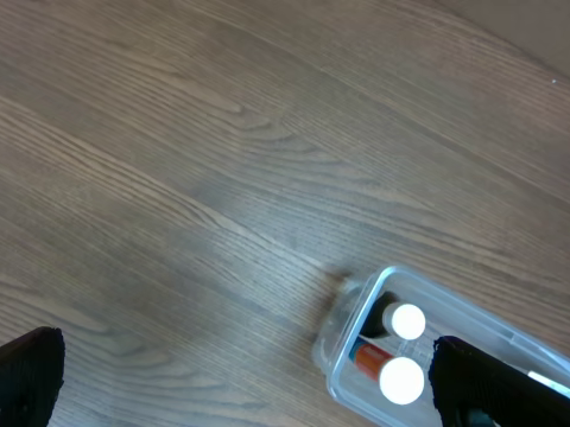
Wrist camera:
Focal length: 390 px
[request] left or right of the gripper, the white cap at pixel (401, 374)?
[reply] Right
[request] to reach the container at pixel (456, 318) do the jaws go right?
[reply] Yes
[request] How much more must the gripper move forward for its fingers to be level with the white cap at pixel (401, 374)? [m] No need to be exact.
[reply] Roughly 0.14 m
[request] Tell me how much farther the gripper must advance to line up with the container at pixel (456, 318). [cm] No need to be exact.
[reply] Roughly 28 cm
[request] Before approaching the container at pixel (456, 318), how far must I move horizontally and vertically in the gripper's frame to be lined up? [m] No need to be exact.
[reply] 0.24 m right and 0.23 m down
